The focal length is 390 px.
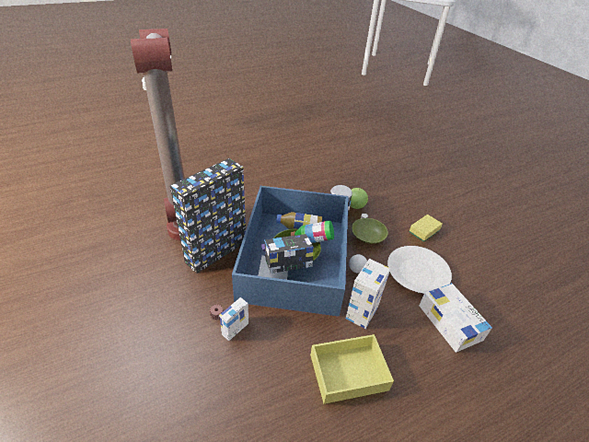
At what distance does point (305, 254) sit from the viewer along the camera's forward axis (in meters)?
1.12

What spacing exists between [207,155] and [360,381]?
3.668 feet

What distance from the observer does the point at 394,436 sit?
0.87 metres

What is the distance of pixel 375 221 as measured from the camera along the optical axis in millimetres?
1372

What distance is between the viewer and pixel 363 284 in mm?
980

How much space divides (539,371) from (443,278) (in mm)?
338

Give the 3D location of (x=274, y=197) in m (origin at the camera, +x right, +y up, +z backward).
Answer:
(-0.068, 0.081, -1.354)

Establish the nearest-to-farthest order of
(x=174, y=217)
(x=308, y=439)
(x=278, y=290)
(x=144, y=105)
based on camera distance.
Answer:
(x=308, y=439) → (x=278, y=290) → (x=174, y=217) → (x=144, y=105)

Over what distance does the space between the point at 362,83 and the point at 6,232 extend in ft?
6.29

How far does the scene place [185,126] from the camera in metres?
1.85

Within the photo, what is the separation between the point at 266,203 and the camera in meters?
1.38

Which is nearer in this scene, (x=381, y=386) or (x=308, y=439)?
(x=308, y=439)

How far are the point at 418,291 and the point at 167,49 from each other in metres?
0.94

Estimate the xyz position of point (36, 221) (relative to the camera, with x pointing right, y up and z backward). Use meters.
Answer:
(-0.867, -0.002, -1.320)

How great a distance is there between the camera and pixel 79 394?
904 mm

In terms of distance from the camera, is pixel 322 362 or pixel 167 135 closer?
pixel 322 362

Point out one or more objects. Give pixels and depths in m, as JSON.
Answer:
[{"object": "sponge", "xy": [425, 227], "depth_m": 1.353}, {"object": "box", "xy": [288, 253], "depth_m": 1.103}]

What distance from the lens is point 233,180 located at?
1098 millimetres
